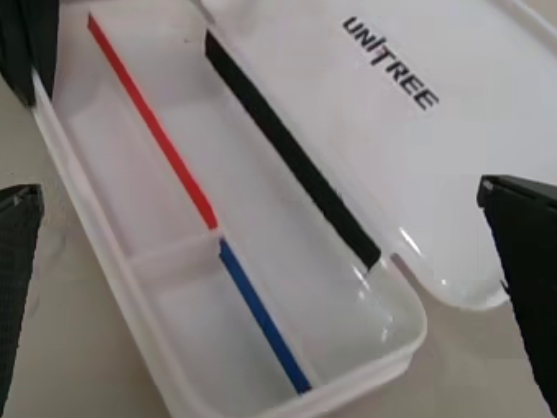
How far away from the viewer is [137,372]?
202 mm

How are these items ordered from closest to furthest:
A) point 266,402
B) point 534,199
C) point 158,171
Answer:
point 534,199, point 266,402, point 158,171

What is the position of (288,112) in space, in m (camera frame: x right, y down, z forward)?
(0.004, -0.040, 0.271)

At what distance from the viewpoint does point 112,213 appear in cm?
23.2

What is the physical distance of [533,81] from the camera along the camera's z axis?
0.739ft

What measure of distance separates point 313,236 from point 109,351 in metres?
0.09

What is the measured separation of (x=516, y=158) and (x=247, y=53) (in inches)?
4.80

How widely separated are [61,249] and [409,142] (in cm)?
13.2

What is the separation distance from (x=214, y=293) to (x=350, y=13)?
12.5cm

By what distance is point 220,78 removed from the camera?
0.951 feet

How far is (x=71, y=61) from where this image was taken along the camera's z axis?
275 mm

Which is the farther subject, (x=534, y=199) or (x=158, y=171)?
(x=158, y=171)

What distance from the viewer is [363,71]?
0.841 ft

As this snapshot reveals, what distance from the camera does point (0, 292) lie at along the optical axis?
8.2 centimetres

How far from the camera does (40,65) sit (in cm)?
24.6

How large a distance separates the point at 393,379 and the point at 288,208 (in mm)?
73

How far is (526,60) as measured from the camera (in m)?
0.23

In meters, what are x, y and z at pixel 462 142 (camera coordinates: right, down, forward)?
(0.065, -0.024, 0.236)

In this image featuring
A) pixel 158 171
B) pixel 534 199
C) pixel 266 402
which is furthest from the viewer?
pixel 158 171

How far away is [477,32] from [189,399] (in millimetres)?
159

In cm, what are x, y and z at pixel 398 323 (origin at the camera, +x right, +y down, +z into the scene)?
(4.1, 3.9, 23.3)

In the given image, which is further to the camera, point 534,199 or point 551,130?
point 551,130

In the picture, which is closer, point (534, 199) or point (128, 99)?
point (534, 199)
